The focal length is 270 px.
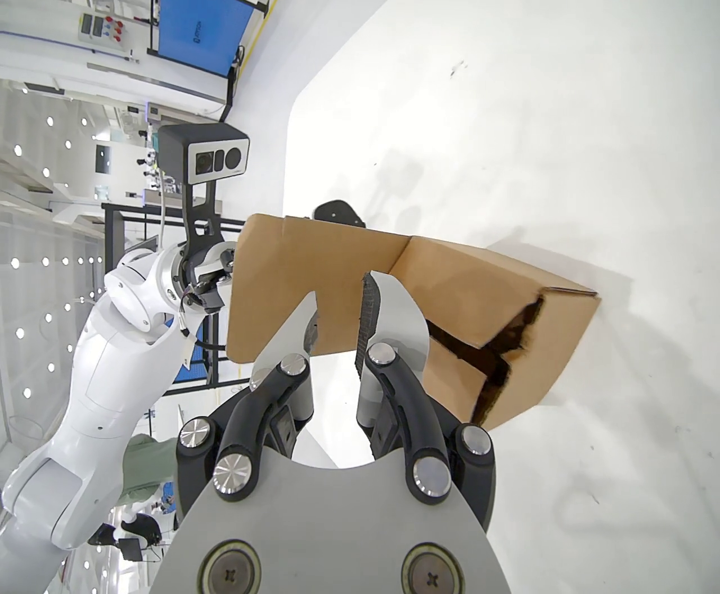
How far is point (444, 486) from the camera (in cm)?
5.3

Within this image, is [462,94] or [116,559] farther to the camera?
[116,559]

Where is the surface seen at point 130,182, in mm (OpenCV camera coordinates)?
(-3424, -1696, 4188)

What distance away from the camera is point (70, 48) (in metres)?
2.76

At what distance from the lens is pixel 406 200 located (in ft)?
0.89

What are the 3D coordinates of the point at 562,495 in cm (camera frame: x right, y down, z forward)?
(13.8, 13.1, 15.6)

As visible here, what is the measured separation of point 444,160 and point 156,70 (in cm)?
477.3

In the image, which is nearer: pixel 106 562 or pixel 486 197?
pixel 486 197

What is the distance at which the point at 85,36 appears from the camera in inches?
108.79

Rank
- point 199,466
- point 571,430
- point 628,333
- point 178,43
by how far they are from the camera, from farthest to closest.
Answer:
point 178,43, point 571,430, point 628,333, point 199,466

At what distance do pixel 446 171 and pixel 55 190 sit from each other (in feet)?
19.27

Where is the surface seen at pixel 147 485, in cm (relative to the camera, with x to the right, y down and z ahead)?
(-128.9, 127.8, 167.8)

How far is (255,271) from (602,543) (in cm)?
25.3

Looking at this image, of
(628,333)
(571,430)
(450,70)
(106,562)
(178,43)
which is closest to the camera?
(628,333)

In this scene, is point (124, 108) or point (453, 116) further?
point (124, 108)

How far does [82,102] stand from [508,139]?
5842 mm

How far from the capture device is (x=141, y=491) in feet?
5.52

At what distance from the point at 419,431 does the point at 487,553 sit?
25 millimetres

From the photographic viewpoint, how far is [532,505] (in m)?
0.17

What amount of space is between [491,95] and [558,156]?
0.248 ft

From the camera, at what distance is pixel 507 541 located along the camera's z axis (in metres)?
0.18

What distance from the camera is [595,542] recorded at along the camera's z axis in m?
0.14

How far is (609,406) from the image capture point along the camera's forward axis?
0.14 m
